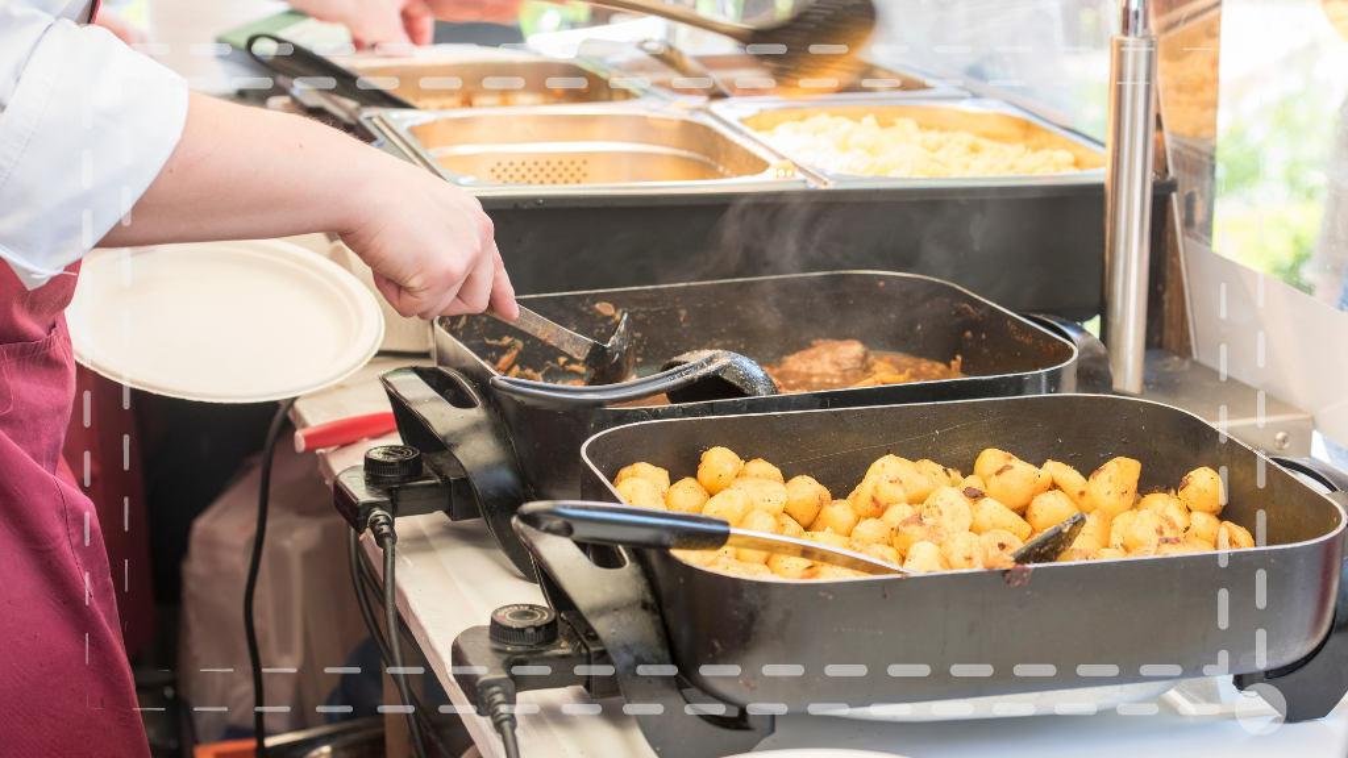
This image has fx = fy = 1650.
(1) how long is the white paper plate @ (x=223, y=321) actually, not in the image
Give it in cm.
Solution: 21.5 cm.
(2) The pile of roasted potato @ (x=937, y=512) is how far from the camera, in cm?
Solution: 75.0 cm.
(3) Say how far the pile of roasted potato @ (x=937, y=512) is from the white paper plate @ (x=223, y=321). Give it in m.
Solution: 0.578 m.
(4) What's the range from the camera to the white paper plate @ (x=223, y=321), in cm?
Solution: 112.6 cm.
